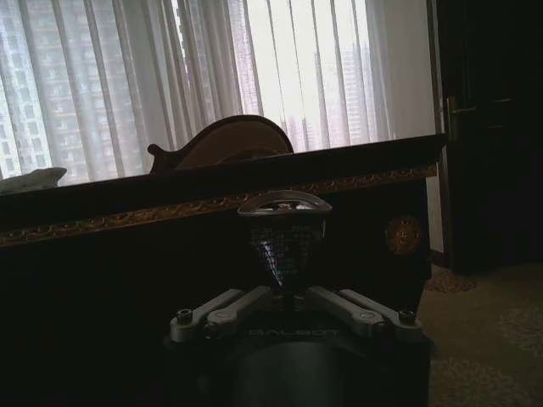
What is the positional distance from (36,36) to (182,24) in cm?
84.0

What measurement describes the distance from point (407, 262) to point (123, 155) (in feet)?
6.733

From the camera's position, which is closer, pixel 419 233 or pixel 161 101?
pixel 419 233

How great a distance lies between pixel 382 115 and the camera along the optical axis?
2453 mm

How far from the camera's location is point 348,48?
2371mm

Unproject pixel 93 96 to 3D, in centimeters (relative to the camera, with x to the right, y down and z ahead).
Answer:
(-106.2, -66.6, 200.6)

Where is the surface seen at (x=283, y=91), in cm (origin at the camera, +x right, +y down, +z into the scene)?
(10.9, -78.3, 228.3)

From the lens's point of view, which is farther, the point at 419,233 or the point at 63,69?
the point at 63,69

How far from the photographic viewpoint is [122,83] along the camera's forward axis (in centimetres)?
203.1

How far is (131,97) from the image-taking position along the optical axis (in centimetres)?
205.2

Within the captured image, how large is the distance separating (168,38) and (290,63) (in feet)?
2.661

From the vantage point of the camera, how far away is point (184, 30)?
2082 mm

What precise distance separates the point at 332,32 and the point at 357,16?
228 millimetres

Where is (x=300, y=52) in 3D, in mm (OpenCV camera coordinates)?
(227, -1063, 2289)

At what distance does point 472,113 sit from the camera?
1.772 metres

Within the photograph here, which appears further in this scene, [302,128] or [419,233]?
[302,128]

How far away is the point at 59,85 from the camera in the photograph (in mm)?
1960

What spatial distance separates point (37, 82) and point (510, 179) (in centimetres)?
276.6

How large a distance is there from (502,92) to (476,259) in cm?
92.7

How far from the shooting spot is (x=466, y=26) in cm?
171.7

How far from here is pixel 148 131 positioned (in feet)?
6.878
